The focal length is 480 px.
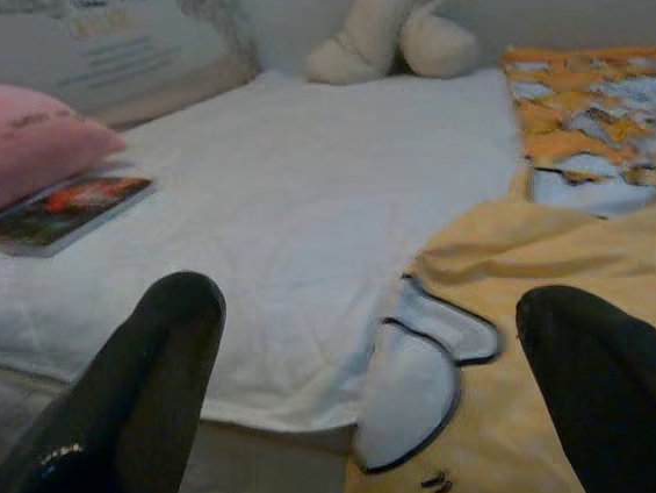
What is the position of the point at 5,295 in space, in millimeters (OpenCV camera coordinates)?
(-360, 55, 529)

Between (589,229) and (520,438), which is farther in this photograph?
(589,229)

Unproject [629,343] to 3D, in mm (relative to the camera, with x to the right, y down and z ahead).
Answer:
(47, 15, 72)

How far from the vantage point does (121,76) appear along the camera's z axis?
1.11m

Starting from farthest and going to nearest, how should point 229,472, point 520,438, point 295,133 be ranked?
point 295,133, point 229,472, point 520,438

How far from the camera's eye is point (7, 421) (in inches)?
21.67

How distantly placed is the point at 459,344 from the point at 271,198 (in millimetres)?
360

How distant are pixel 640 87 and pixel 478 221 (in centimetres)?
76.1

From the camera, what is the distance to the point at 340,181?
0.67 m

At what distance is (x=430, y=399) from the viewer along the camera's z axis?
0.34 m

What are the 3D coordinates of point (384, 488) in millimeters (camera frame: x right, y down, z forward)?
(41, 175, 336)

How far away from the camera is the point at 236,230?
1.874 ft

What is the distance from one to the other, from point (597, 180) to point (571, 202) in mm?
72

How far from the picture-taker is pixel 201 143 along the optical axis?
90.4 centimetres

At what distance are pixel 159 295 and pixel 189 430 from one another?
0.03 metres

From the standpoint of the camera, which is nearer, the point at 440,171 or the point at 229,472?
the point at 229,472

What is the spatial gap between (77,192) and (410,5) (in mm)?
1000

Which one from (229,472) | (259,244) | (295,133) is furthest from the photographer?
(295,133)

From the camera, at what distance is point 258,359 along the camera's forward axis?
0.40m

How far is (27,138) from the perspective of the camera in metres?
0.69

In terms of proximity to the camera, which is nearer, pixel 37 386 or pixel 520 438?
pixel 520 438

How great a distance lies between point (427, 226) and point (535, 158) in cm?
22.7

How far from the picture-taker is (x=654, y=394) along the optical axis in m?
0.06
